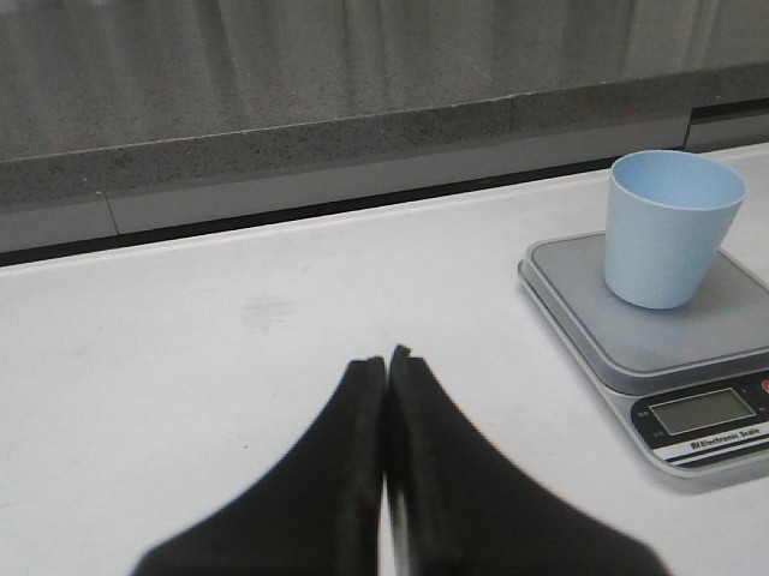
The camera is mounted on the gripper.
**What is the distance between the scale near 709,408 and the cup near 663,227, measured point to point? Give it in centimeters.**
That's roughly 10.8 centimeters.

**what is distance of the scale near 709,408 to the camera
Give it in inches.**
About 13.5 inches from the camera.

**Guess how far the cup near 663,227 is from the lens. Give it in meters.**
Close to 0.346 meters.

